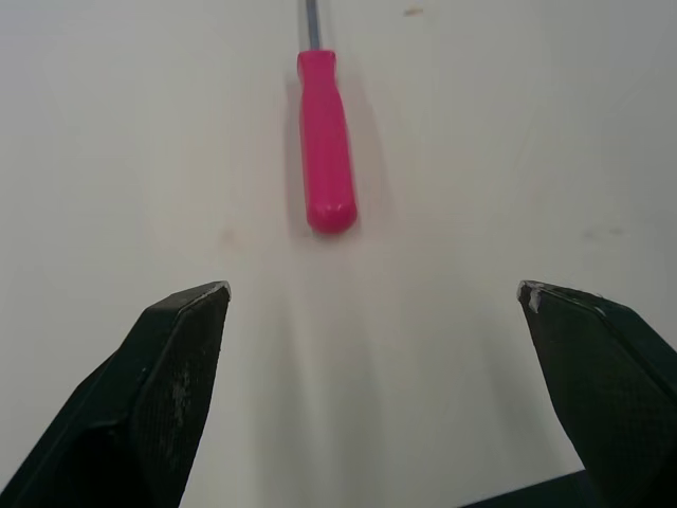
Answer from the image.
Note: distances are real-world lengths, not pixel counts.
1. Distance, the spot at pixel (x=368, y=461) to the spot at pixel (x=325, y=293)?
about 62 millimetres
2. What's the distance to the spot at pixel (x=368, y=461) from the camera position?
about 141 millimetres
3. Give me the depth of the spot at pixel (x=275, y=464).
about 139 millimetres
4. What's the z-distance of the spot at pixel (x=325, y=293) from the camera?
about 163 millimetres
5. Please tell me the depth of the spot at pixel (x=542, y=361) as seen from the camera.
about 93 millimetres
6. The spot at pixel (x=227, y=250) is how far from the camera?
about 170 millimetres
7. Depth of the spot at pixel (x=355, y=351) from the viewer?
about 155 millimetres
